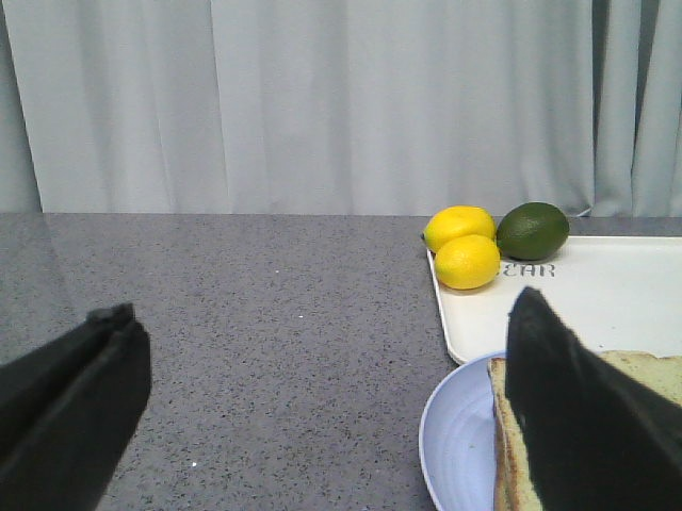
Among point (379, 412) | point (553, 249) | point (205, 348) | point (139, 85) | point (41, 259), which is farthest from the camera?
point (139, 85)

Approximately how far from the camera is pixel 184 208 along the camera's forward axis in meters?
0.789

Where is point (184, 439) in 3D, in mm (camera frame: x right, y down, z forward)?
(-114, 150, 381)

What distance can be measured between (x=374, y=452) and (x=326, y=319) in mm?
174

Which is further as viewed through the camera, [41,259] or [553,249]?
[41,259]

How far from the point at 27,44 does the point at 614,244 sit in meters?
0.806

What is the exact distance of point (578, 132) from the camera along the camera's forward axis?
2.321 ft

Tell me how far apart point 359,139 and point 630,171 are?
37.4 centimetres

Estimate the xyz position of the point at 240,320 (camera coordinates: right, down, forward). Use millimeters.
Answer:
(-102, 89, 523)

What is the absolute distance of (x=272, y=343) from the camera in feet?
1.597

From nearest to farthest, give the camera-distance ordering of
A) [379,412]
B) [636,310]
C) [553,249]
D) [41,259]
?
1. [379,412]
2. [636,310]
3. [553,249]
4. [41,259]

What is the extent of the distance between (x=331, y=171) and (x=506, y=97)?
25.8 cm

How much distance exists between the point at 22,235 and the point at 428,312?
57.0 cm

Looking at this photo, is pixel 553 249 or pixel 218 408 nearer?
pixel 218 408

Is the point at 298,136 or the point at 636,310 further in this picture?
the point at 298,136

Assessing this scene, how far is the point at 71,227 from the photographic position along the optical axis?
754 millimetres

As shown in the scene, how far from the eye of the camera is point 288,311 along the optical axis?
21.20 inches

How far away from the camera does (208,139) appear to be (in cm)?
74.0

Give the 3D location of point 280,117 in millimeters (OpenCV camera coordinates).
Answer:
(-84, -158, 723)

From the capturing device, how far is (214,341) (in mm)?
492

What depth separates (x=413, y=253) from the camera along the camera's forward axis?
0.655 metres

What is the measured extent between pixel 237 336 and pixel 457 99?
430 mm

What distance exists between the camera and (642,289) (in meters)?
0.568
